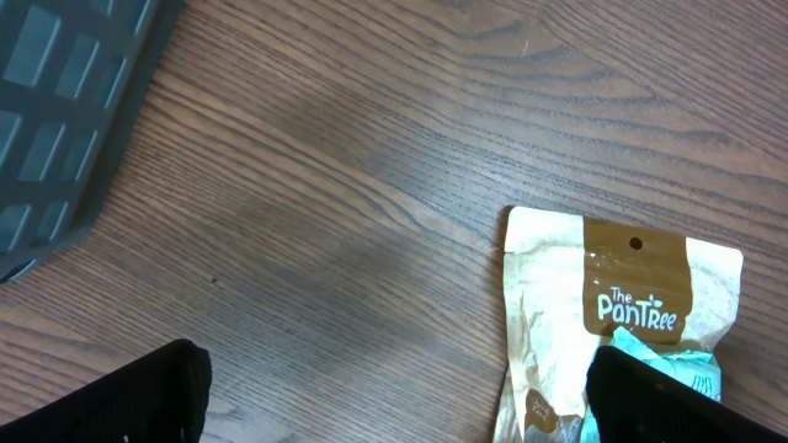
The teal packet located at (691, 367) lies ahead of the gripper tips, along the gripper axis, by 10 cm.
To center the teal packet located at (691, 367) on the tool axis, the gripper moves 18 cm to the right and 11 cm down.
